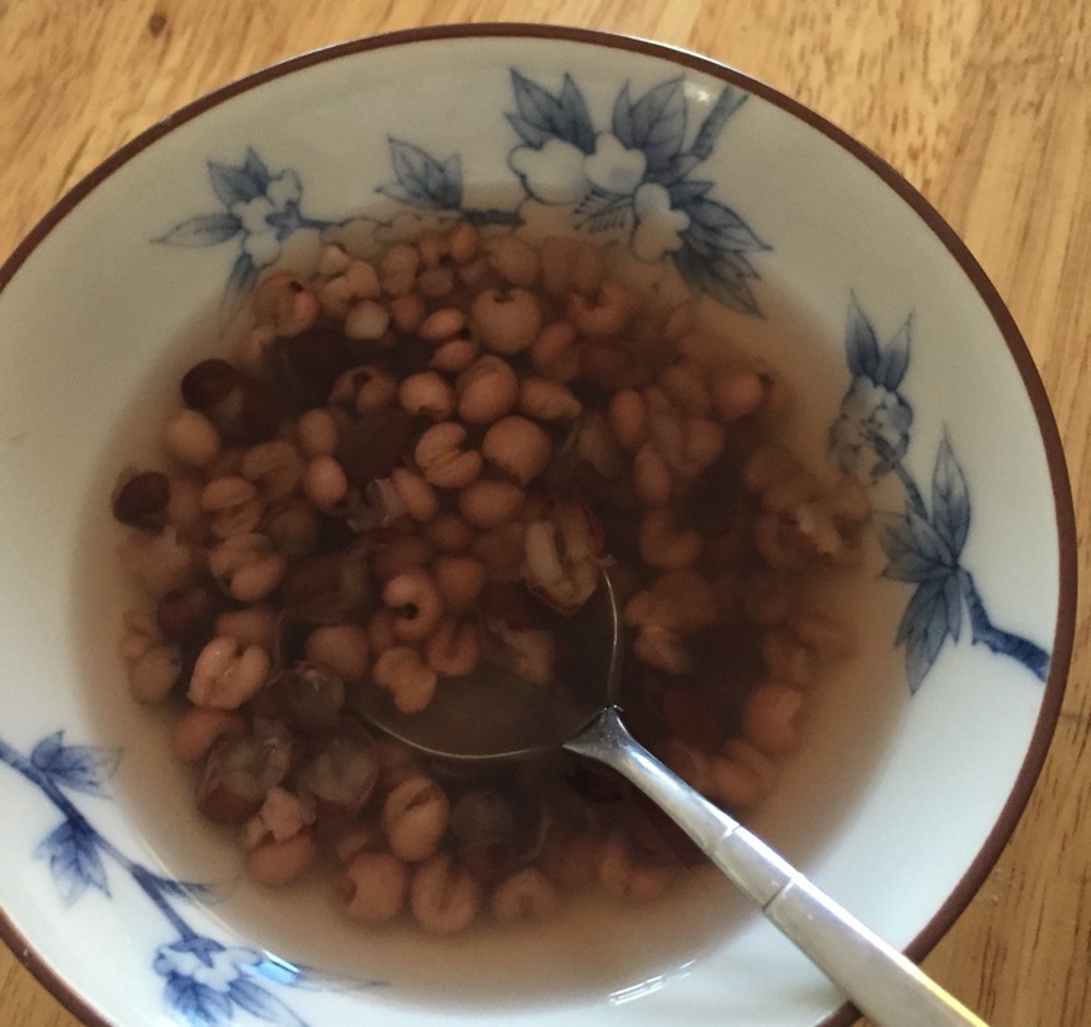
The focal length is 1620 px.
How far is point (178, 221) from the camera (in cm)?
25.6
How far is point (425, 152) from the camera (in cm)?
26.3
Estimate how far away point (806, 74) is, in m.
0.273
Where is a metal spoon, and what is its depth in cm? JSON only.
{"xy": [703, 821], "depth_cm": 23.5}
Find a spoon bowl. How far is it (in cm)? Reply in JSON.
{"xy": [512, 700], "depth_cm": 27.6}
